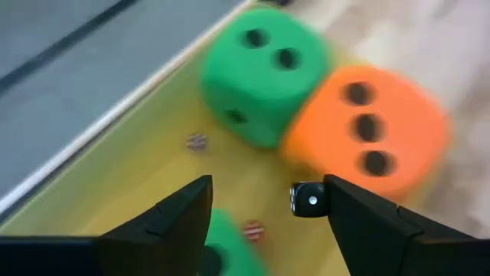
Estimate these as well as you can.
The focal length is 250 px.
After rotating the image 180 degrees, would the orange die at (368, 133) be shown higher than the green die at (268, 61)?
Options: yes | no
yes
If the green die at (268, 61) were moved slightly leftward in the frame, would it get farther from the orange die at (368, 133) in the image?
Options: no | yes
yes
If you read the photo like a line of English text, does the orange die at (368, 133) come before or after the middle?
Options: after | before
after
